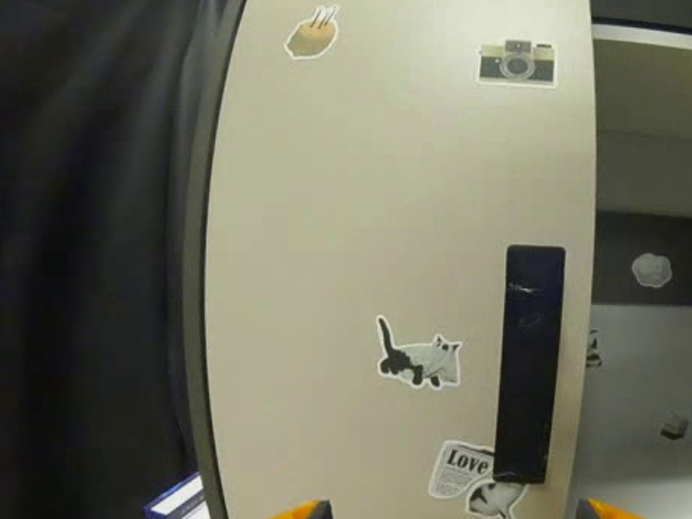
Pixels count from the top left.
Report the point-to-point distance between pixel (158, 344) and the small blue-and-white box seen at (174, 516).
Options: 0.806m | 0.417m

0.417m

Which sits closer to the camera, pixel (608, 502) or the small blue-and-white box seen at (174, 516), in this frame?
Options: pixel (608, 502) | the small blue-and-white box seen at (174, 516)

pixel (608, 502)

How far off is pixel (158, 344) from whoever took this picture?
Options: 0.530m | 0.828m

0.828m

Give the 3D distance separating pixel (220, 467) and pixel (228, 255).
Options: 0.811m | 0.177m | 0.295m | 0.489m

0.177m

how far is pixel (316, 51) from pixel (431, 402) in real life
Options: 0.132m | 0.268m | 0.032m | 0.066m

0.268m

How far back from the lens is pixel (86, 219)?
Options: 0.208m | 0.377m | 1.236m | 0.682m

0.682m

